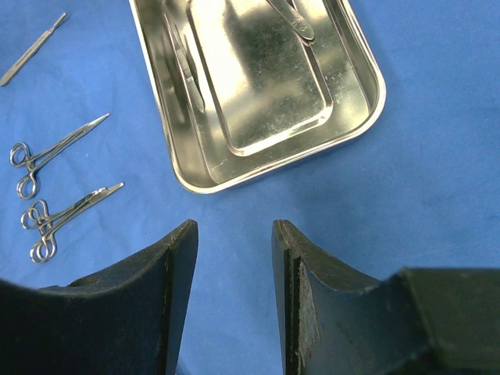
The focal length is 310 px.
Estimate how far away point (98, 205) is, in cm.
31.6
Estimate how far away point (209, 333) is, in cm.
25.9
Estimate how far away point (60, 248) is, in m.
0.331
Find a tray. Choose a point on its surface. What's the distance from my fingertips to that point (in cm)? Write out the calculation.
Where the fingertips would meet: pixel (233, 225), depth ≈ 14.9 cm
Tray: pixel (254, 98), depth ≈ 26.6 cm
Forward = object depth − fingertip depth = 26.6 − 14.9 = 11.7 cm
Right of the fingertips ≈ 1.1 cm
Down from the fingertips ≈ -9.7 cm
Straight-line distance = √(forward² + right² + down²) = √(11.7² + 1.1² + (-9.7)²) = 15.2 cm
